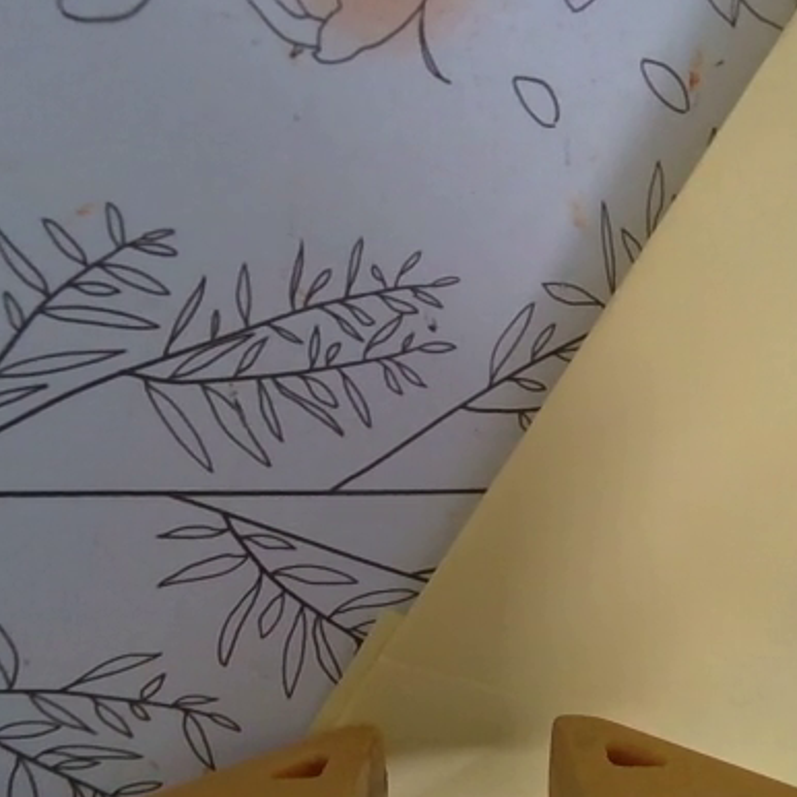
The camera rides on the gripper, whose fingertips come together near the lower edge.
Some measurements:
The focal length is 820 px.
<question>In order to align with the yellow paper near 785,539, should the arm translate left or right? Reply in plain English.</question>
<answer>To grasp the yellow paper near 785,539, the jaws have to slide right.</answer>
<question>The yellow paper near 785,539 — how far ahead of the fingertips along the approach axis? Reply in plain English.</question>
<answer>In the gripper's forward direction, the gap from the tips to the yellow paper near 785,539 measures 24 mm.</answer>
